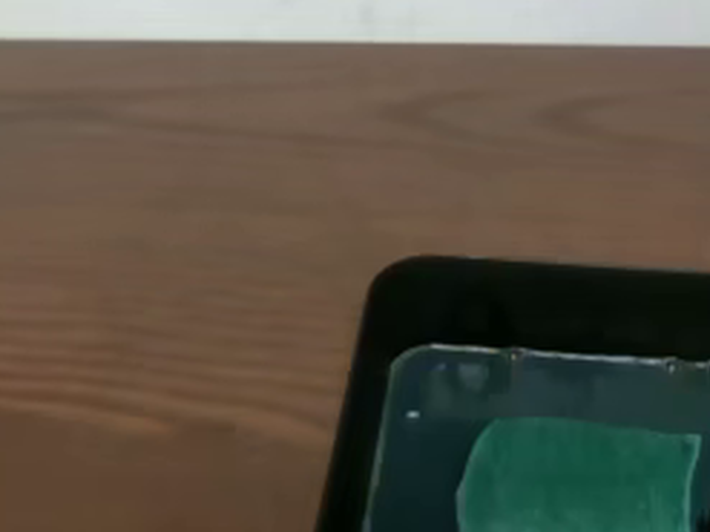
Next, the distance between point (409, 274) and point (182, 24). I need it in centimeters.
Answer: 34
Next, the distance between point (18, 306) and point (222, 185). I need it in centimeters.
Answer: 12
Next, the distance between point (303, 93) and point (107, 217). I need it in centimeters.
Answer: 15
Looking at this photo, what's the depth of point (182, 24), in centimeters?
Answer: 61
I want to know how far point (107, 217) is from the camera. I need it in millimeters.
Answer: 450
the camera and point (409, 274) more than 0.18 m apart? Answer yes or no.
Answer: Yes.
